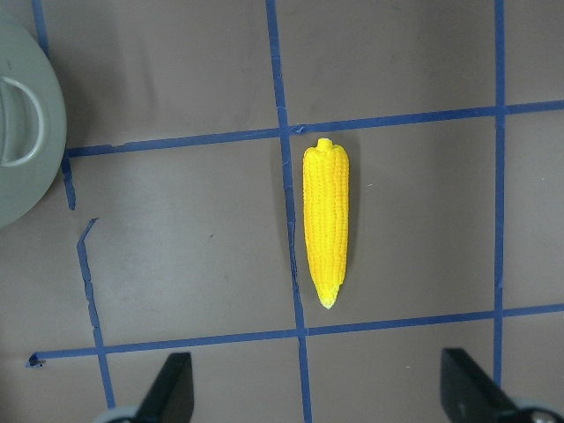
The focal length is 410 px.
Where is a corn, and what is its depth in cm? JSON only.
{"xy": [326, 160], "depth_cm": 41.0}
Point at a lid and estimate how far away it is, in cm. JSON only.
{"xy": [32, 106], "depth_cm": 34.6}
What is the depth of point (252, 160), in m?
0.456
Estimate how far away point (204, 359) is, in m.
0.504
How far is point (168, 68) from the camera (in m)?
0.435
